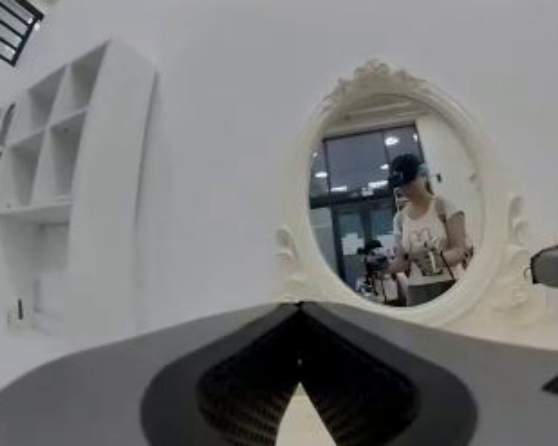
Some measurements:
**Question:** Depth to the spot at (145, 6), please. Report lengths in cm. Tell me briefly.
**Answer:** The spot at (145, 6) sits 119.8 cm from the camera.

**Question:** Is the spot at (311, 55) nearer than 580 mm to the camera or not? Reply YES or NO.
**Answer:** NO

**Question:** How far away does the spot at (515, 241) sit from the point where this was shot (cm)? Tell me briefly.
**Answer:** The spot at (515, 241) has a depth from the camera of 52.1 cm.

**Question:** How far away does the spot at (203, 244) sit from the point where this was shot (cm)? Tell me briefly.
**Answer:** The z-distance from the camera to the spot at (203, 244) is 83.4 cm.

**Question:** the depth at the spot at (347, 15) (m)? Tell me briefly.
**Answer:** In this image, the depth of the spot at (347, 15) is roughly 0.775 m.

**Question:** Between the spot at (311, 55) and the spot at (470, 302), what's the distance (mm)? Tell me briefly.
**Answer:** As the crow flies, the spot at (311, 55) to the spot at (470, 302) is 864 mm.

